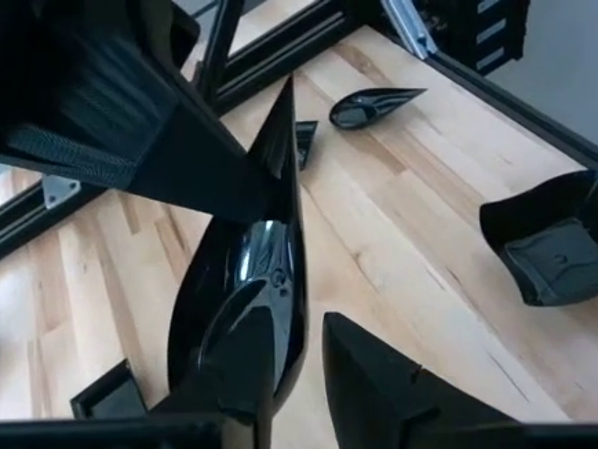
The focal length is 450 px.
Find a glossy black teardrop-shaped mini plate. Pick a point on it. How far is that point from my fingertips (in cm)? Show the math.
Where the fingertips would meet: pixel (304, 330), depth: about 11.0 cm
Glossy black teardrop-shaped mini plate: pixel (361, 109), depth: about 44.6 cm
Forward = object depth - fingertip depth = 44.6 - 11.0 = 33.6 cm
Right of the fingertips: about 8.9 cm
Down from the fingertips: about -16.2 cm
Total distance = sqrt(forward^2 + right^2 + down^2) = sqrt(33.6^2 + 8.9^2 + (-16.2)^2) = 38.3 cm
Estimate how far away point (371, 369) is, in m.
0.075
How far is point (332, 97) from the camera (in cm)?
48.6
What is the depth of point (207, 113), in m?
0.121
